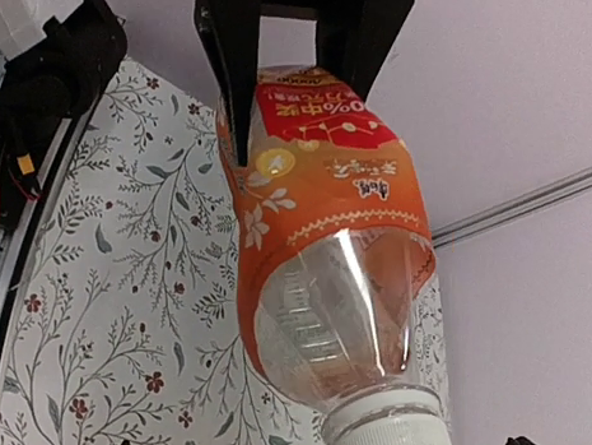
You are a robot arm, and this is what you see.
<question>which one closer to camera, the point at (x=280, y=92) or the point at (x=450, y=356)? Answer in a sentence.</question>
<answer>That's the point at (x=280, y=92).</answer>
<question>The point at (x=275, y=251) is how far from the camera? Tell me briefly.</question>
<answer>Depth: 107 mm.</answer>
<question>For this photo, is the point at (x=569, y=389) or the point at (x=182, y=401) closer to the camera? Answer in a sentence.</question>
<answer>The point at (x=182, y=401) sits closer.</answer>
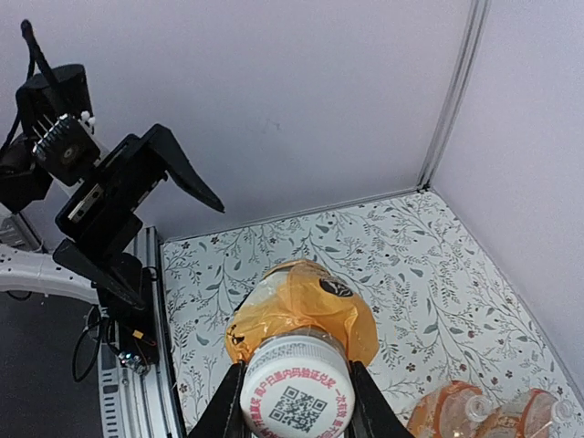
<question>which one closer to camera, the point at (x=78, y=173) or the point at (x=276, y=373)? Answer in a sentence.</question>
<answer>That's the point at (x=276, y=373).</answer>
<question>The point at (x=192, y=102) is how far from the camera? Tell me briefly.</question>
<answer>Depth: 502 mm.</answer>
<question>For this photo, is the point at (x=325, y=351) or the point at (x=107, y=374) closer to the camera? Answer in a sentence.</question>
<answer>The point at (x=325, y=351) sits closer.</answer>
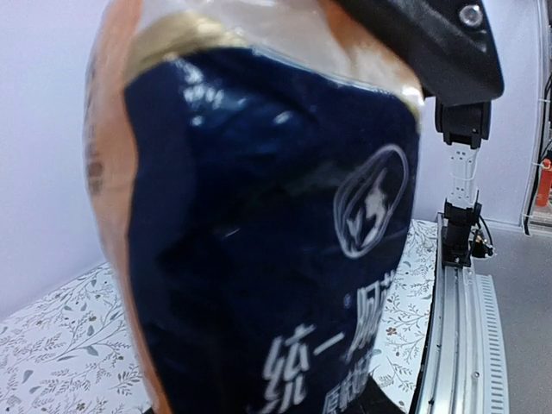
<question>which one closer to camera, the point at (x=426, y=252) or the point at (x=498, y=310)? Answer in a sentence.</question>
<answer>That's the point at (x=498, y=310).</answer>
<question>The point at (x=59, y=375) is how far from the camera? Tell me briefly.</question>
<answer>Depth: 316 mm.</answer>
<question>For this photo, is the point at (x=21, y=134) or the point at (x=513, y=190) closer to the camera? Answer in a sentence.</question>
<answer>The point at (x=21, y=134) sits closer.</answer>
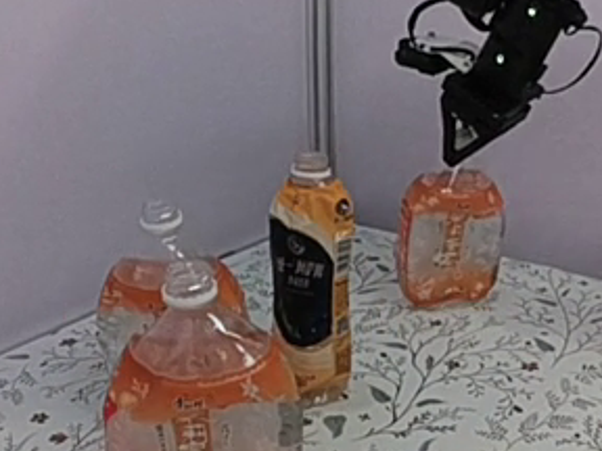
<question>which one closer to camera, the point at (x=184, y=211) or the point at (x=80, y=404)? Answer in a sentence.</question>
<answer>That's the point at (x=80, y=404).</answer>
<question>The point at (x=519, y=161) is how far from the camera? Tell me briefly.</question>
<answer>Depth: 949 mm.</answer>
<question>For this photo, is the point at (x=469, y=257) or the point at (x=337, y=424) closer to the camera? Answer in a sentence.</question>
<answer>The point at (x=337, y=424) sits closer.</answer>
